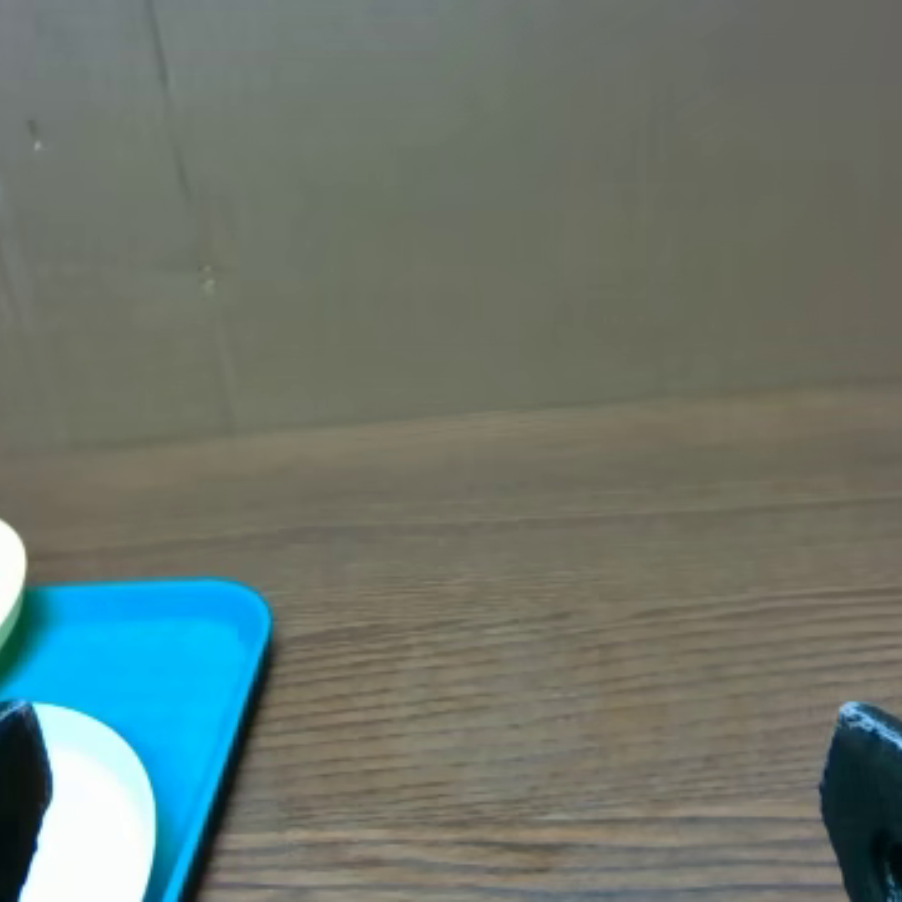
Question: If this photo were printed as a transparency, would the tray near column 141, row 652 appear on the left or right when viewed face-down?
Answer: Right

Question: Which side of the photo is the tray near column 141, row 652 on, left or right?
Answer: Left

